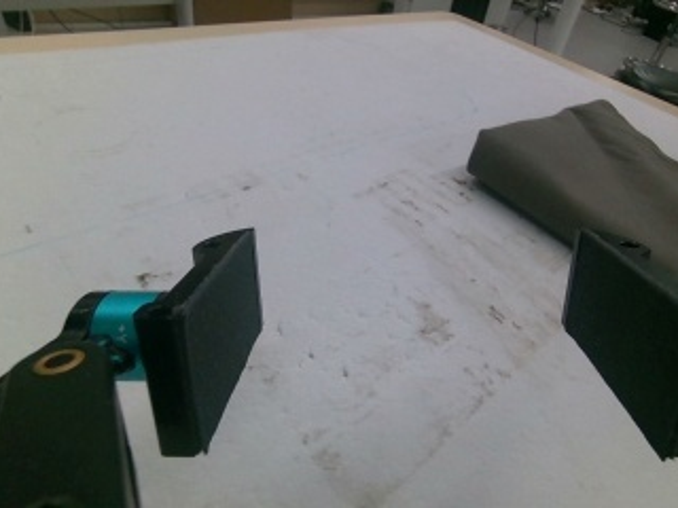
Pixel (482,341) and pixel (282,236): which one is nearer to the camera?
Pixel (482,341)

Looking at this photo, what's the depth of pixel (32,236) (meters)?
0.198m

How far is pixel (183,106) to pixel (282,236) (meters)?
0.140m

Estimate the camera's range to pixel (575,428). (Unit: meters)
0.158m

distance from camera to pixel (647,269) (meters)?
0.080m

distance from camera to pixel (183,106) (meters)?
0.300m

